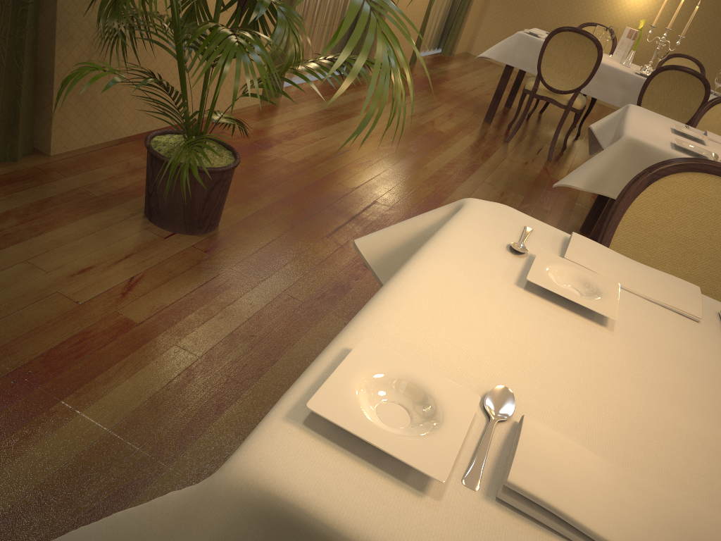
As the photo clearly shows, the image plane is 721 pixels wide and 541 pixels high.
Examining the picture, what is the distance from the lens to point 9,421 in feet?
4.75

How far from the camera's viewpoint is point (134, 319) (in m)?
1.88

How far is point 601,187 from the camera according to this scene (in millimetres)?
2633

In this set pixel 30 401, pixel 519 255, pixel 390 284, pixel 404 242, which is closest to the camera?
pixel 390 284

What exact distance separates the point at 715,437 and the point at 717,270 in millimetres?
841

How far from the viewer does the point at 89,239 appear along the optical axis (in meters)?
2.16

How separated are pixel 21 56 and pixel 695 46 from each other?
7604mm

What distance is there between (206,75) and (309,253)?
777mm

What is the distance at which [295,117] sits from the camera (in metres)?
3.96

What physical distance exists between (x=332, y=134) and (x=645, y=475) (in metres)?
3.37

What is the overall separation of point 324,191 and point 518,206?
4.29ft

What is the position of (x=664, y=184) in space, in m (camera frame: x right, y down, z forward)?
(0.76, -0.22, 1.57)

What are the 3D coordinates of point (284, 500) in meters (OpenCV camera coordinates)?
(-0.07, 0.21, 0.57)

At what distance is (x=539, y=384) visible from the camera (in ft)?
2.76

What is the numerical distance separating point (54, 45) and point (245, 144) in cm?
111

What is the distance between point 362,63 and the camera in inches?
63.7

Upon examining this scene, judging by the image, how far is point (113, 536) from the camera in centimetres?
60

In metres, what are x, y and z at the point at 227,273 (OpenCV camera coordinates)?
(-0.48, 0.01, 2.23)

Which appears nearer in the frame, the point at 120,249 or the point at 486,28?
the point at 120,249

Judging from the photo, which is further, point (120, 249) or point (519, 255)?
point (120, 249)

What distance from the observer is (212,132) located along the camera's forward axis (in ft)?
10.9

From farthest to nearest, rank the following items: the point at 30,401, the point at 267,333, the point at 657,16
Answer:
the point at 657,16 → the point at 267,333 → the point at 30,401
